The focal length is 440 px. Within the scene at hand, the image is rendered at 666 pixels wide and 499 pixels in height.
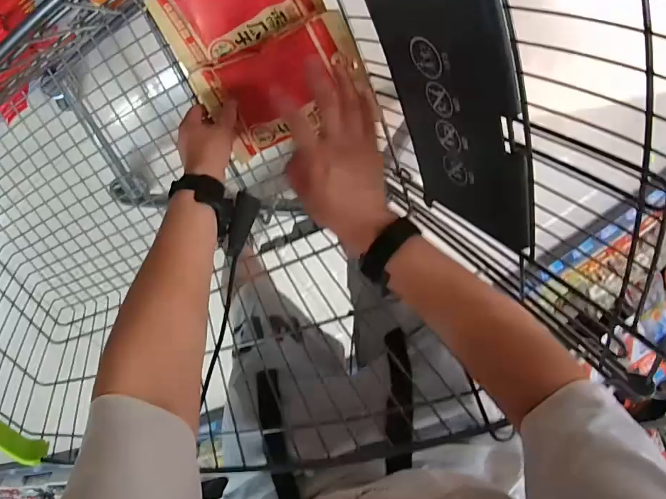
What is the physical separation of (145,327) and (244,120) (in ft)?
1.035

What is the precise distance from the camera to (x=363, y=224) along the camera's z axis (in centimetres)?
40.0

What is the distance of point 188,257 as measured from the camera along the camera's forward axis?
0.384 m

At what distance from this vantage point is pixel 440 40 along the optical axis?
12.75 inches

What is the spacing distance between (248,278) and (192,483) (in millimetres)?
400

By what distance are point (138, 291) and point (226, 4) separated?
36.1cm

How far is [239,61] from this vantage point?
485 mm

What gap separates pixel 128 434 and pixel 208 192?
26.4cm

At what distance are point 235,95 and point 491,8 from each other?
1.135ft

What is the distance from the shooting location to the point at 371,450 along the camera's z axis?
48.6cm

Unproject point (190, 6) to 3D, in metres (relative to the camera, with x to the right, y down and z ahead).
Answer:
(-0.167, -0.297, 0.456)

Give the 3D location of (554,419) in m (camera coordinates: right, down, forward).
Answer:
(0.169, 0.128, 0.281)

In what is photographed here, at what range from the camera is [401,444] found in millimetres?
481

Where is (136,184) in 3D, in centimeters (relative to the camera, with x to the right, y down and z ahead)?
(-28.9, -9.5, 59.8)

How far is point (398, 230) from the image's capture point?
418 millimetres

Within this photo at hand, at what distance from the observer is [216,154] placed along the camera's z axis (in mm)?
468

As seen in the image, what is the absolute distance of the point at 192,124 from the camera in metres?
0.494
